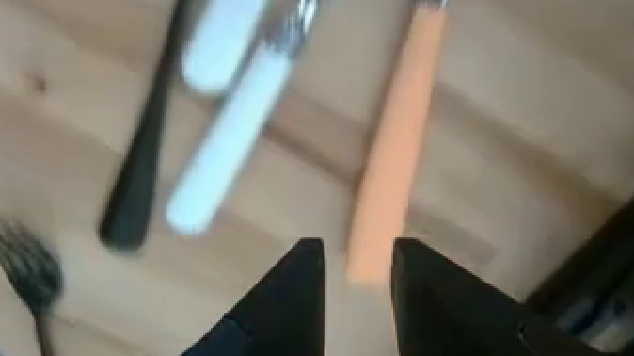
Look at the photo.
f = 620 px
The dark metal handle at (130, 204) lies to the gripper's left.
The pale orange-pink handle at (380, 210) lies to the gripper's right.
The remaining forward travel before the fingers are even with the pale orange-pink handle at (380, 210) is 11.4 cm.
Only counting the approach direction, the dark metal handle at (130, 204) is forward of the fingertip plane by 12.2 cm.
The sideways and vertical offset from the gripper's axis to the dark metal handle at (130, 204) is 8.2 cm left and 4.1 cm down.
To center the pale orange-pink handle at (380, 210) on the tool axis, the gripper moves 1.4 cm right and 3.9 cm down.
